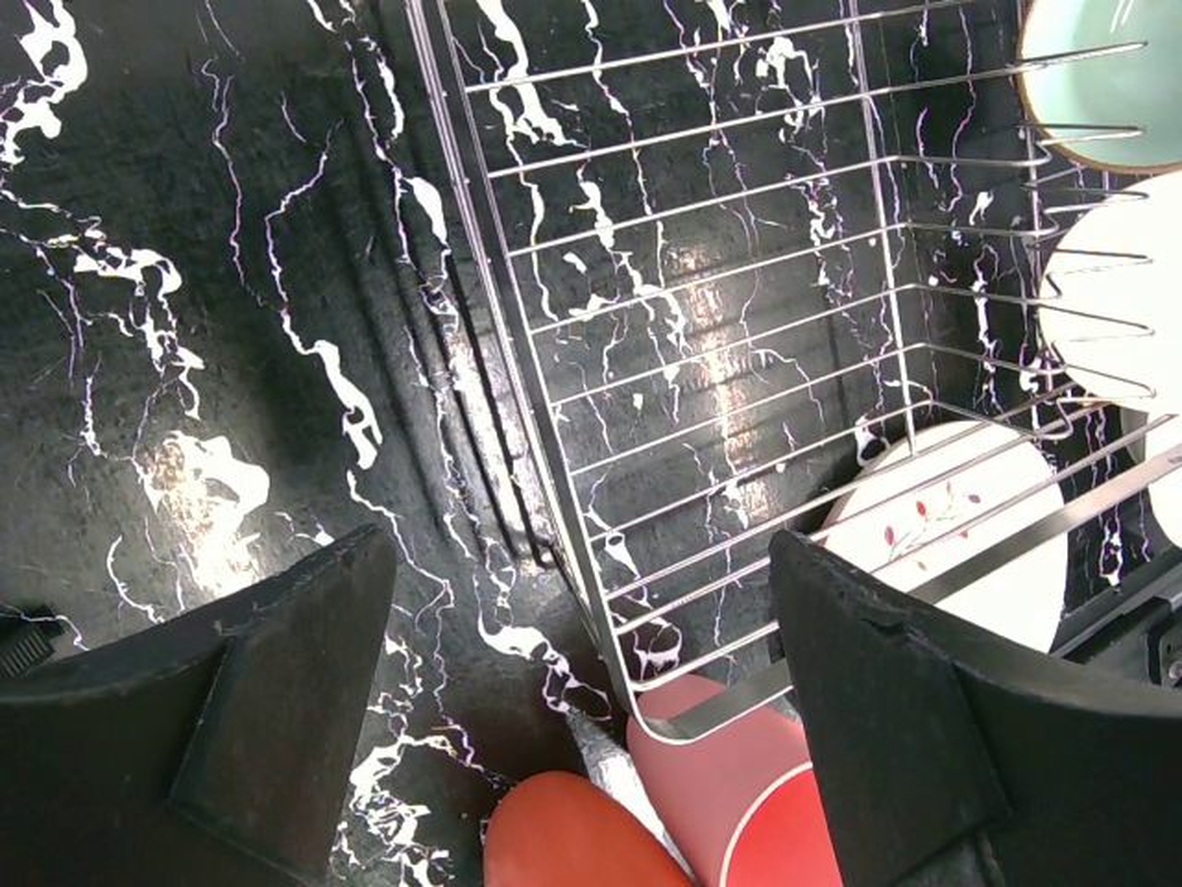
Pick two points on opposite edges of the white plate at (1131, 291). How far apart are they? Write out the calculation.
True size ≈ 10.9 cm
Edges: (1110, 198), (1110, 398)
Size in the image = 398 - 198 = 200 px
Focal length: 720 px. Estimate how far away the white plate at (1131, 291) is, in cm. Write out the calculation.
Depth = focal length * true size / size in the image = 720 * 10.9 / 200 = 39.2 cm
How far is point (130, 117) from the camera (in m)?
0.239
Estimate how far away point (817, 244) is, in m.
0.357
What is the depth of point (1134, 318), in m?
0.367
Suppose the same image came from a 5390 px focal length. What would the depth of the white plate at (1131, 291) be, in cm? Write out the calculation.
Depth = focal length * true size / size in the image = 5390 * 10.9 / 200 = 293.8 cm
